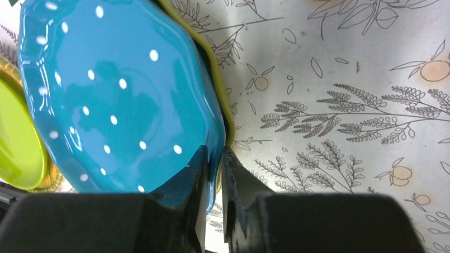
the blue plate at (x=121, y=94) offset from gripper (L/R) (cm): left 7.1
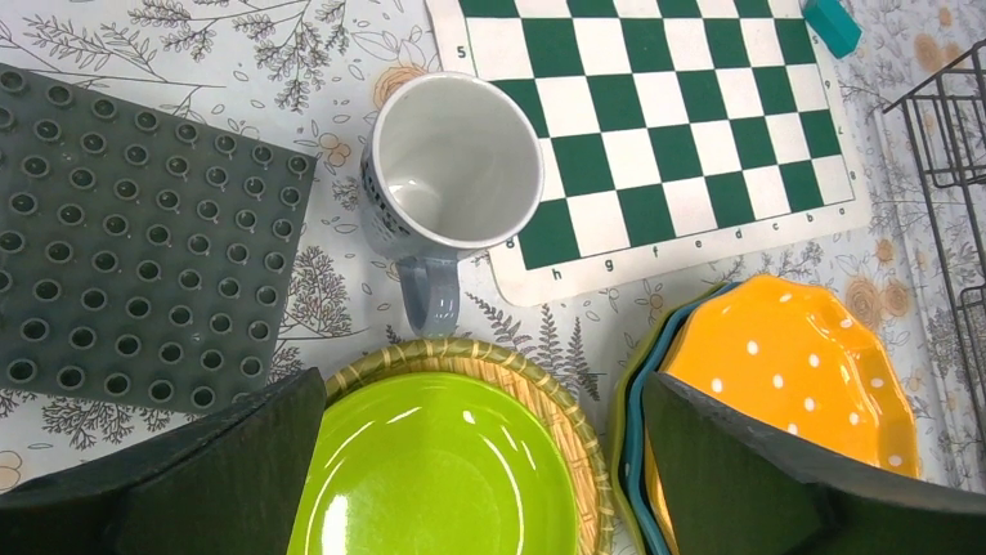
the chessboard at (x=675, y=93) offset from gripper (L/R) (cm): right 12.8
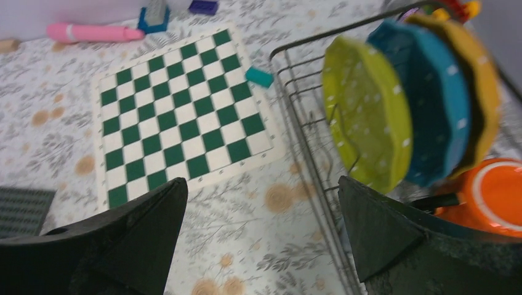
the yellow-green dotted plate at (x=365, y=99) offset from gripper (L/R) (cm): right 10.3
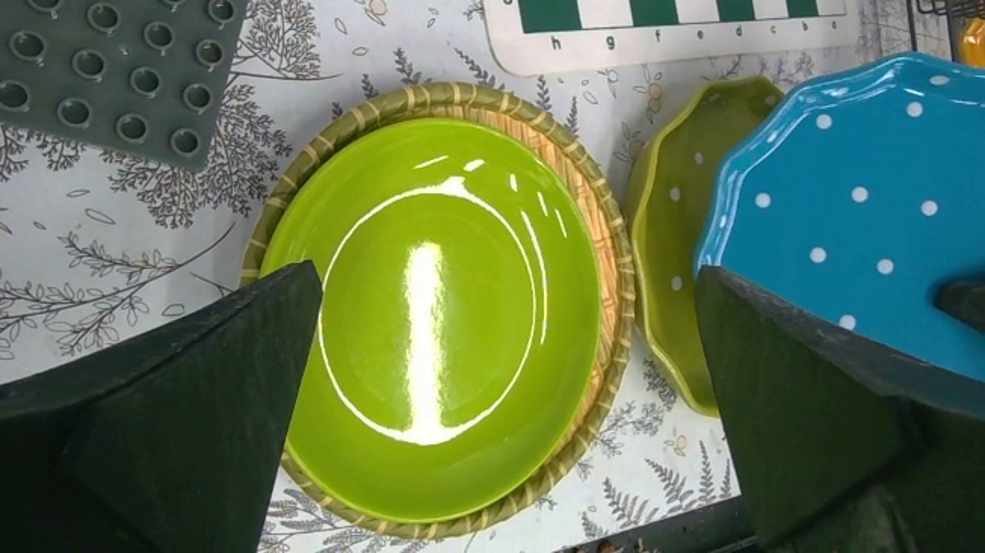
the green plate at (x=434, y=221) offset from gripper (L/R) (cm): left 2.8
